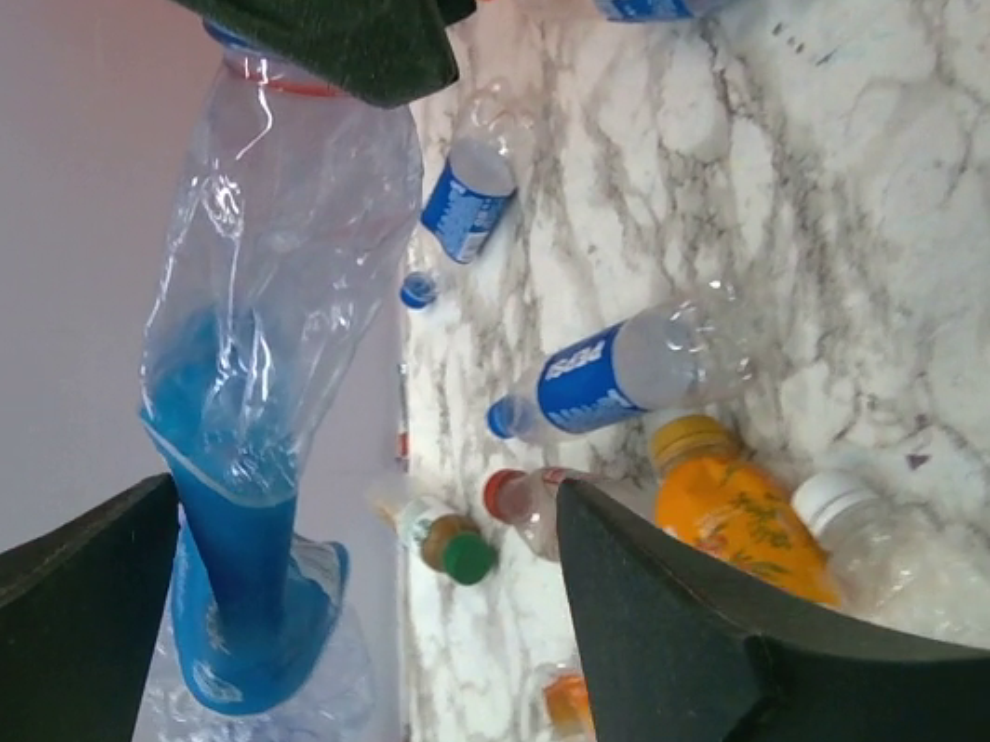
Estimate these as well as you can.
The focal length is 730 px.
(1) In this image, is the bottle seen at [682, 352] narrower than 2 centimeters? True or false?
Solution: False.
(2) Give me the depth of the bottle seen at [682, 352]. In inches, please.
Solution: 15.7 inches.
